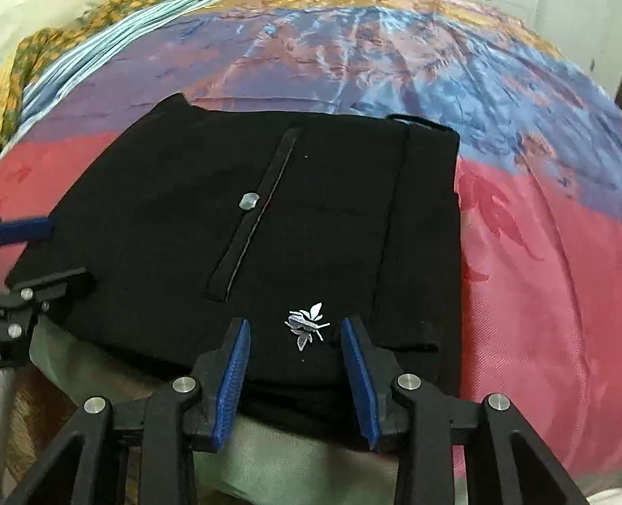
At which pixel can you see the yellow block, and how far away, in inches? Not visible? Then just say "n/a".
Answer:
n/a
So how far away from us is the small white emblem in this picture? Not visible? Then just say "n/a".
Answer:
roughly 5.0in
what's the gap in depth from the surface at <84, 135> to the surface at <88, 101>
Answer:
roughly 3.2in
